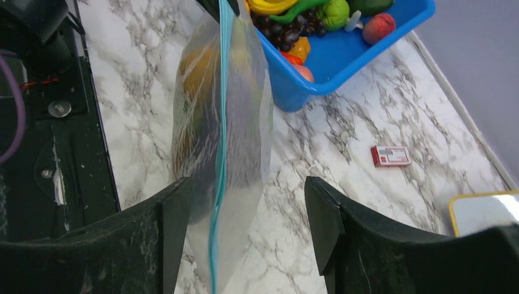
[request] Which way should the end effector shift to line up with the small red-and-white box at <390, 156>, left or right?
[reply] In the photo, the small red-and-white box at <390, 156> is found to the right of the gripper.
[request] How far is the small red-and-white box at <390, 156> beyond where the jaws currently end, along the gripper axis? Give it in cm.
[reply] Along the tool axis, the small red-and-white box at <390, 156> sits beyond the tool tip by 21.7 centimeters.
